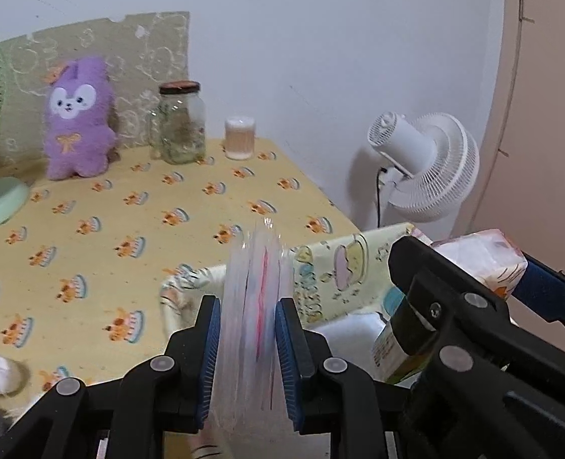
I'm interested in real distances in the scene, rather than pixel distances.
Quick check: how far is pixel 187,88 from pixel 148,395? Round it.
Around 20 inches, point to point.

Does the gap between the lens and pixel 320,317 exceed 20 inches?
No.

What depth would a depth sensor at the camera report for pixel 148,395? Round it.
I'd say 2 inches.

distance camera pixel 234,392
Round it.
It's 4 inches away.

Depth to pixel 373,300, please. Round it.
Depth: 10 inches.

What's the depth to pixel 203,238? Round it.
Somewhere near 14 inches.

